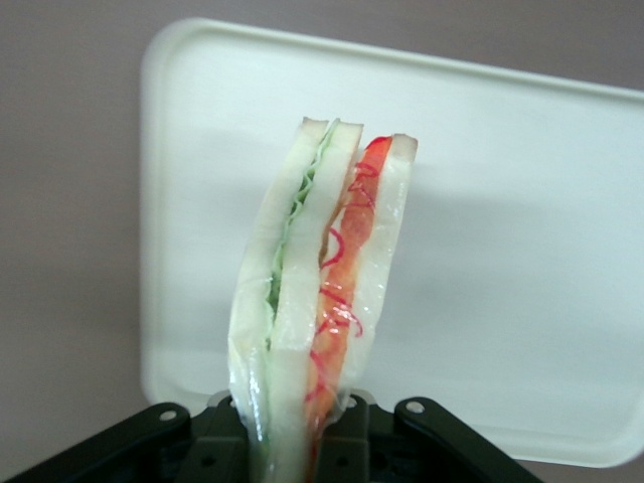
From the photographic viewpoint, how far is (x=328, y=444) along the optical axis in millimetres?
92

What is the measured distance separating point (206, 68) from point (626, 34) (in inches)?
9.37

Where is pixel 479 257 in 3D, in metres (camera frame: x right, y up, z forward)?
(0.103, -0.007, 0.259)

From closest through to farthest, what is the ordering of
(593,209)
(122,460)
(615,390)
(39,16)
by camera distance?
(122,460) → (39,16) → (593,209) → (615,390)

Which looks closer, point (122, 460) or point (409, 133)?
point (122, 460)

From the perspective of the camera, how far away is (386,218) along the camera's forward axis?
0.14 meters

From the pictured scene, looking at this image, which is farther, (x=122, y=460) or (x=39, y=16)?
(x=39, y=16)

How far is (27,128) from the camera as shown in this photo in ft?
0.77

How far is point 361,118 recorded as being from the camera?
23.2 cm

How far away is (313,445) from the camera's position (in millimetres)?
110

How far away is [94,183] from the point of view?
0.24m

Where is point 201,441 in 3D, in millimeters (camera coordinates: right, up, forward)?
(-30, -47, 93)

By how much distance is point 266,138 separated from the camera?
0.772 ft

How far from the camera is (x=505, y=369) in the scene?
0.940 feet

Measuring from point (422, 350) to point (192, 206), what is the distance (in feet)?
0.61

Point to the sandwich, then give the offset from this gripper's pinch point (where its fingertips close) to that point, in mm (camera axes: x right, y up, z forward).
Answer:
(316, 303), offset (10, 35, -41)

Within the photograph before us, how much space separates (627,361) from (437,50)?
0.849 ft

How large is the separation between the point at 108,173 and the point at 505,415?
0.33 meters
